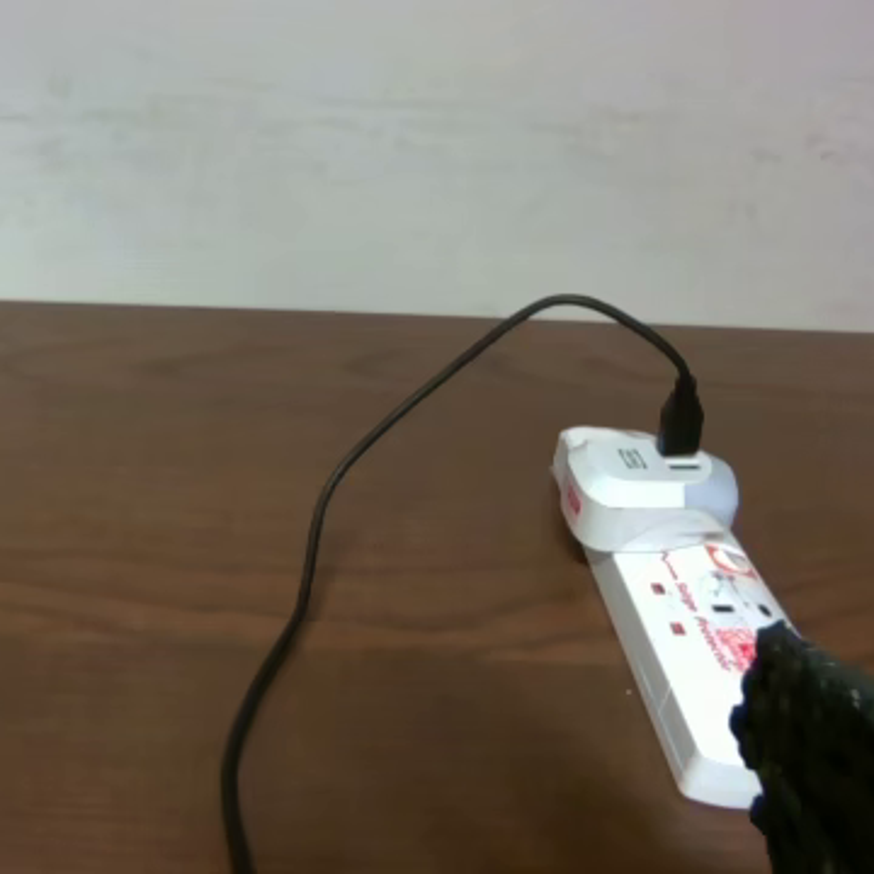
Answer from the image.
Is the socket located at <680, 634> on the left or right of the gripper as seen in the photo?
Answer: right
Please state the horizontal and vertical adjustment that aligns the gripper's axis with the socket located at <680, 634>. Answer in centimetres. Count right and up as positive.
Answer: (13.2, -12.0)
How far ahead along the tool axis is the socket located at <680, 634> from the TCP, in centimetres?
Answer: 16.6
